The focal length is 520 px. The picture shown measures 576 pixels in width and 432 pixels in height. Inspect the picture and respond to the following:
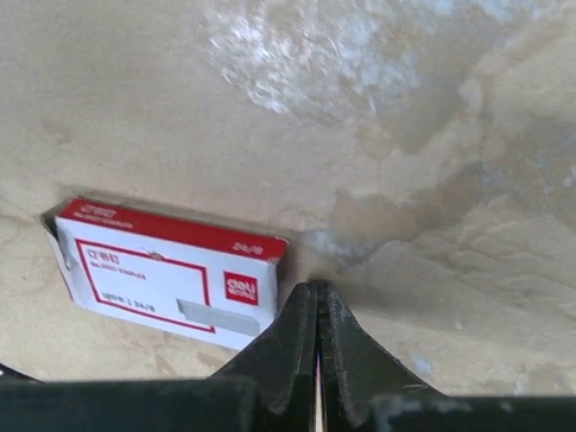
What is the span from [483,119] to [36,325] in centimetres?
19.1

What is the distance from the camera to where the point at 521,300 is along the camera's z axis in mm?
128

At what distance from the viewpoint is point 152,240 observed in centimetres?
14.5

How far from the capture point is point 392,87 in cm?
11.0

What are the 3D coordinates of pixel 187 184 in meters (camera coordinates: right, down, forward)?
(-0.028, -0.009, 0.145)

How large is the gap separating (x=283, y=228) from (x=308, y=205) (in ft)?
0.04

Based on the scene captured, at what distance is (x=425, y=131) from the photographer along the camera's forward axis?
0.369 ft

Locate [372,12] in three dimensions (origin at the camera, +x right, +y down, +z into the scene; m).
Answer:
(0.017, -0.041, 0.103)

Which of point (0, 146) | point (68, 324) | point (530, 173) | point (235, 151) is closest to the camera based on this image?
point (530, 173)

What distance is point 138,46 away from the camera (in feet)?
0.41

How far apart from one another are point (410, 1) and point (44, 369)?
0.22 m

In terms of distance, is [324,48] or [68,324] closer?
[324,48]

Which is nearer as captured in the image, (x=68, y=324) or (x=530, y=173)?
(x=530, y=173)

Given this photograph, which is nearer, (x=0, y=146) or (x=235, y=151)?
(x=235, y=151)

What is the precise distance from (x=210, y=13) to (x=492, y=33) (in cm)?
5.9

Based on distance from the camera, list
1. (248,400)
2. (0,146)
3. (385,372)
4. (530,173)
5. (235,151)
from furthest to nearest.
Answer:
(0,146), (235,151), (530,173), (385,372), (248,400)

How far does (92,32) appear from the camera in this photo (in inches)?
5.04

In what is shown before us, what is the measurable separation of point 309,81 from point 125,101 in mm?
51

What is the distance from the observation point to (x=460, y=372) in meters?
0.15

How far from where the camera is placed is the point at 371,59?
0.355 ft

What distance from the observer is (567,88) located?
98 mm

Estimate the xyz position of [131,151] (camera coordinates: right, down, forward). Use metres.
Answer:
(-0.043, -0.018, 0.145)

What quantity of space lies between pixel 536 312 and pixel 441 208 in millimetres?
39
